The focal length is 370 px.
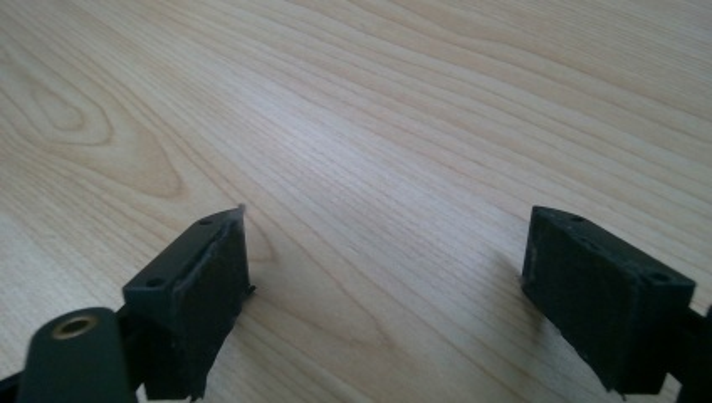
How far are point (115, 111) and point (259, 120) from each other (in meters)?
0.058

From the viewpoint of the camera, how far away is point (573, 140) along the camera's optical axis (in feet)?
0.450

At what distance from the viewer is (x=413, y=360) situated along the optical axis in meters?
0.104

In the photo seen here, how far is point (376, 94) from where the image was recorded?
14.4 cm

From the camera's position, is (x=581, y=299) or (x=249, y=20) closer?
(x=581, y=299)

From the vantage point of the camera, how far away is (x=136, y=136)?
138mm

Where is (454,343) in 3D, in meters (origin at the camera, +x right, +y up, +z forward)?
(0.029, -0.042, 0.106)

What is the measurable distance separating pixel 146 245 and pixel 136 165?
33 mm

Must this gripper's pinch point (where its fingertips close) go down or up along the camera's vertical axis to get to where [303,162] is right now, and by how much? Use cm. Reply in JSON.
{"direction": "up", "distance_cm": 2.1}

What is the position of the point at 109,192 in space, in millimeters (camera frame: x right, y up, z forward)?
(-87, 3, 128)

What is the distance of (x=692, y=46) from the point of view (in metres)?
0.162

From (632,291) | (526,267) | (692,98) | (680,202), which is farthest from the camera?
(692,98)

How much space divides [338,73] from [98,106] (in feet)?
0.318

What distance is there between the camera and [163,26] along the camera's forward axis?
16.2 centimetres

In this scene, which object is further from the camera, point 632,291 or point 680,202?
point 680,202

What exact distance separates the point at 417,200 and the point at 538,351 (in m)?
0.058

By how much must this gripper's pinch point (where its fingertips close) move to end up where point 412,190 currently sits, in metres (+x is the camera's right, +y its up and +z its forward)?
(0.011, 0.010, 0.015)

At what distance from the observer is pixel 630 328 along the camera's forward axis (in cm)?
6.2

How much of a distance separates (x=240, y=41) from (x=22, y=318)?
0.418 ft

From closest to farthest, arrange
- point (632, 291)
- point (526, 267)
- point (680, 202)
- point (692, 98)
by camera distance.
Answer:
point (632, 291)
point (526, 267)
point (680, 202)
point (692, 98)

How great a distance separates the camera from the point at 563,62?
0.513 ft

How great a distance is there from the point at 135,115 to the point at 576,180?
16.8 centimetres

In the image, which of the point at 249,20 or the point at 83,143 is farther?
the point at 249,20

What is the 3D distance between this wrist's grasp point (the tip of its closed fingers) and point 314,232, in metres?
0.024

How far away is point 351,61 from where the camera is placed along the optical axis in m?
0.152

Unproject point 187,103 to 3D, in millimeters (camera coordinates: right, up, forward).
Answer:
(-67, 39, 145)

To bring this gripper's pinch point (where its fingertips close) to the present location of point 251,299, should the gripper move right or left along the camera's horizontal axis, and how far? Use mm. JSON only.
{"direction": "left", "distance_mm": 41}
